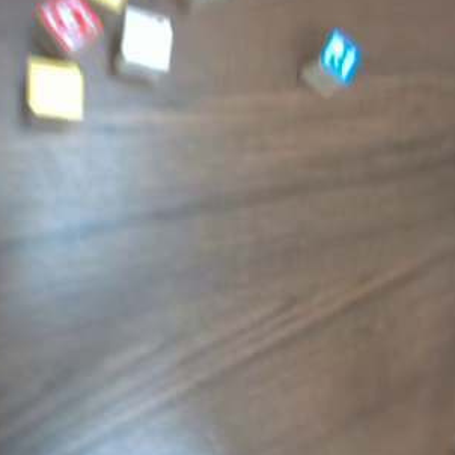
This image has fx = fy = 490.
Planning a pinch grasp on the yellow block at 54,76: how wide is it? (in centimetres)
Approximately 3.2 cm
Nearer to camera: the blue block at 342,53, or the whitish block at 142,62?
The whitish block
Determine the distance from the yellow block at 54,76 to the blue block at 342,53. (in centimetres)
Approximately 21.6 cm
